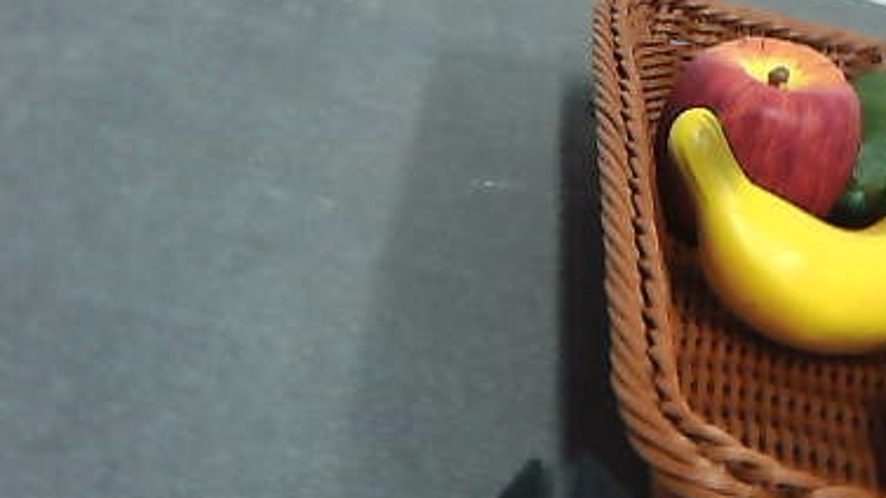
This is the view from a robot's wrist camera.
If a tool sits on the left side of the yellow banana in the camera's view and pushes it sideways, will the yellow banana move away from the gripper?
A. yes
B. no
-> A. yes
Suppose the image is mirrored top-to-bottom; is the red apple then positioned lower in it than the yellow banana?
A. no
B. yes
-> B. yes
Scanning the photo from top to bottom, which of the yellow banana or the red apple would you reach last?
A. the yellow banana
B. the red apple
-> A. the yellow banana
